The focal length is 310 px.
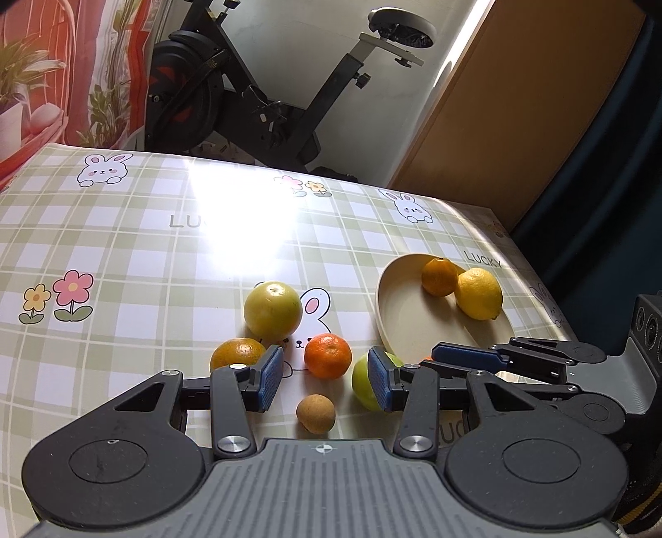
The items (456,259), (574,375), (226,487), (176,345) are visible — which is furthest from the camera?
(456,259)

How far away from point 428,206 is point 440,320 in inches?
9.96

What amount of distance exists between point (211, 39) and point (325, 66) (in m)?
0.458

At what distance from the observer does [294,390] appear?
22.3 centimetres

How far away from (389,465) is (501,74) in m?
0.654

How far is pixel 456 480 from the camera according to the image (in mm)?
47

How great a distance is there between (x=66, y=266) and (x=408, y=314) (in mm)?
339

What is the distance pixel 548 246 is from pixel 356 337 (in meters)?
0.564

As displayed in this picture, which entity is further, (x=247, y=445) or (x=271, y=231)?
(x=271, y=231)

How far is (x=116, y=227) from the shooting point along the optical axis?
0.254m

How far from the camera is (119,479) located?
4.2cm

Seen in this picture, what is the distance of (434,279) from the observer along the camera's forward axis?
0.323 m

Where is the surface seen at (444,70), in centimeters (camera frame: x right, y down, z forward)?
(31.7, -55.2, 63.3)

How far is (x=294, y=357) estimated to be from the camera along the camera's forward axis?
0.793 feet

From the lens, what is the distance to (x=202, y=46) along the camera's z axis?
0.741m

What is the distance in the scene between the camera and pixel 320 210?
1.253 feet

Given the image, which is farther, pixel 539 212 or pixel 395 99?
pixel 395 99

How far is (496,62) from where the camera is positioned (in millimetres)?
408

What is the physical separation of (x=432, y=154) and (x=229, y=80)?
70.9 centimetres

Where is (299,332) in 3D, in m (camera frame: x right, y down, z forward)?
(-0.021, 0.044, 0.258)

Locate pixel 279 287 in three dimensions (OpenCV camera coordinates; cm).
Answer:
(-3.4, 0.5, 22.9)

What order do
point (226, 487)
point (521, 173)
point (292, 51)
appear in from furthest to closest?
point (292, 51) > point (521, 173) > point (226, 487)

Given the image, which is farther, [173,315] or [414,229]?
[414,229]
